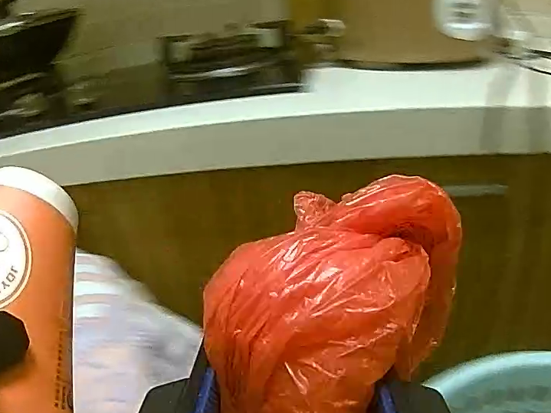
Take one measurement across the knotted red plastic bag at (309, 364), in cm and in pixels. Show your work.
Actual size ≈ 4.5 cm
Edges: (206, 352), (408, 377)
Size in pixels = sqrt((408 - 206)^2 + (377 - 352)^2) = 204 px
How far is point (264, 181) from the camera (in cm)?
49.1
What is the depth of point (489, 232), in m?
0.50
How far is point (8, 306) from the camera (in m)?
0.14
